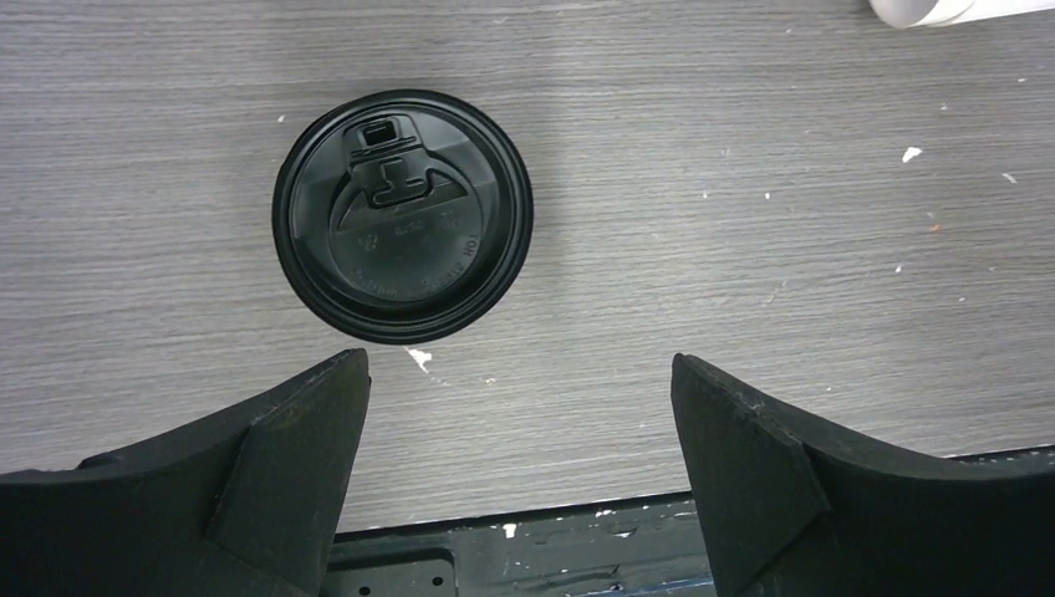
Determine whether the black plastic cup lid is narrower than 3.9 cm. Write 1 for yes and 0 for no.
0

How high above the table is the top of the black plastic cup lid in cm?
Roughly 6.6 cm.

